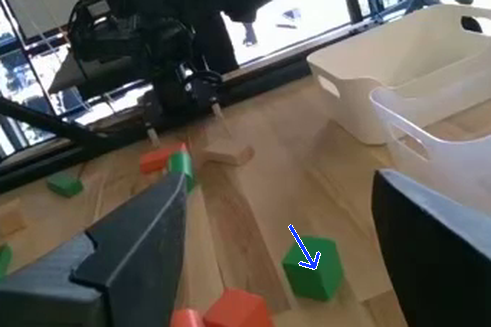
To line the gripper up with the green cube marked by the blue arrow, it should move 4.0 cm right and 15.5 cm down.
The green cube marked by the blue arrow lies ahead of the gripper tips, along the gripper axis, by 16.2 cm.
